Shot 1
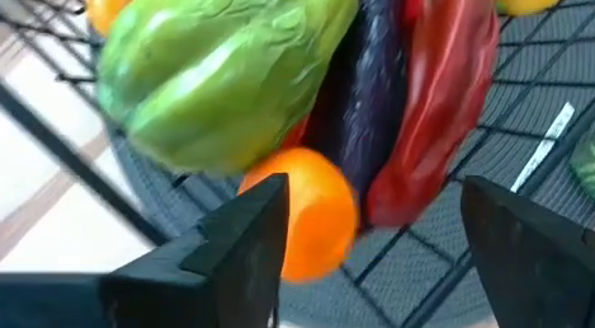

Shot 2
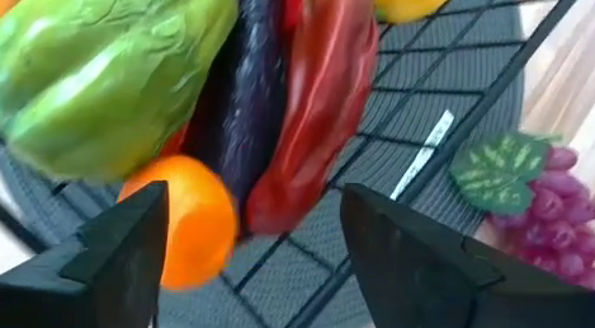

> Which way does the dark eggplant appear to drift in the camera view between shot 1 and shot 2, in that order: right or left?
left
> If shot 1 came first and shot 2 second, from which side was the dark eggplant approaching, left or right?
right
